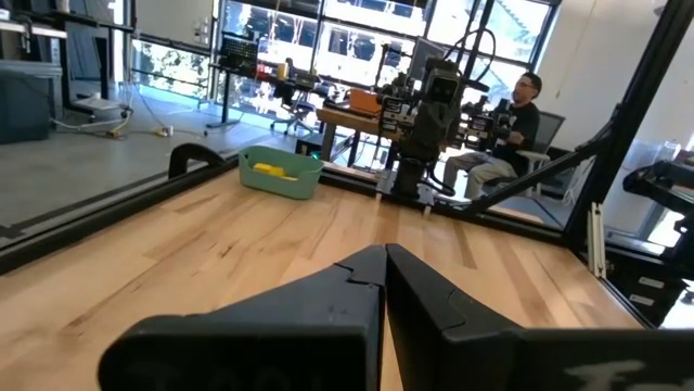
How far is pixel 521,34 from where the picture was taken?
384 centimetres
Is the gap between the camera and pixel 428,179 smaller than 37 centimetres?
no
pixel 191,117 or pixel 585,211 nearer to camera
pixel 585,211
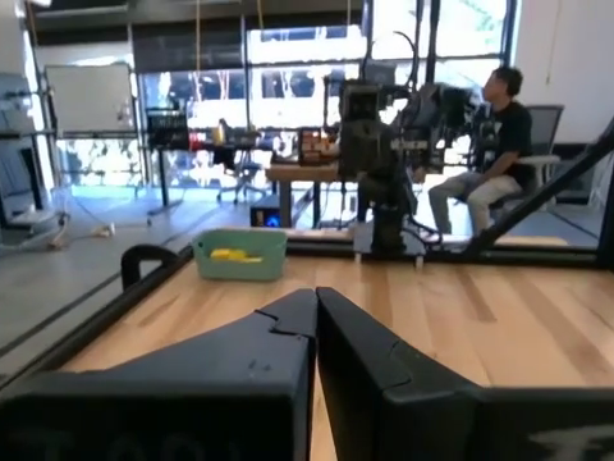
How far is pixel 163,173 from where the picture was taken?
465 centimetres
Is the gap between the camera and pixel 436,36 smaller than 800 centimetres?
yes
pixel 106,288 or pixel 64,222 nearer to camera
pixel 106,288
